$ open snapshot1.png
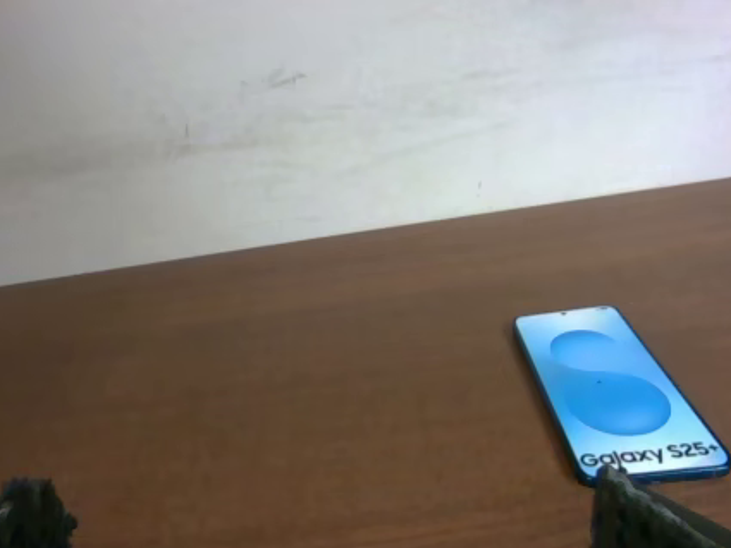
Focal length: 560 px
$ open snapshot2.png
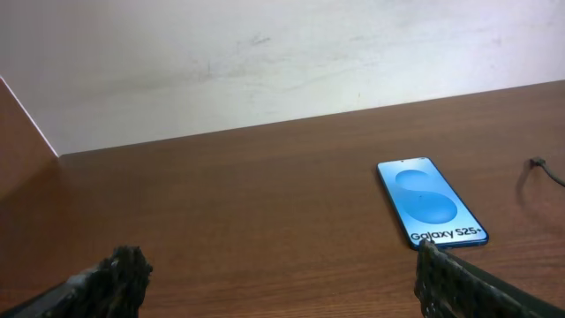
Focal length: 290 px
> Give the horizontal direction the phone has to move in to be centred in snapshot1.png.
left
